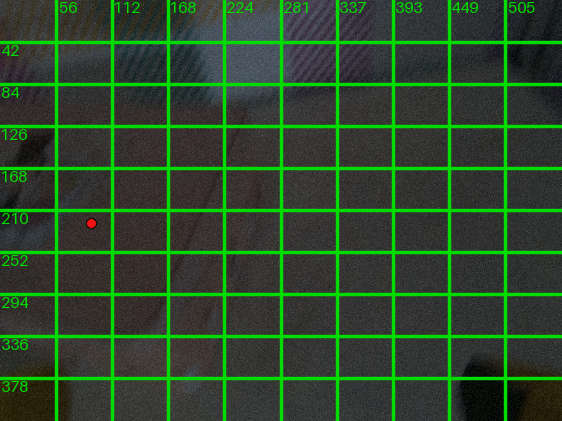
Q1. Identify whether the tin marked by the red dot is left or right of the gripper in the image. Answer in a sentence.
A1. Compared with the jaws, the tin marked by the red dot is off to the left.

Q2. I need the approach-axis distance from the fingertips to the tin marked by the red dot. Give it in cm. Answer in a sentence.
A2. Only counting the approach direction, the tin marked by the red dot is forward of the fingertip plane by 14.3 cm.

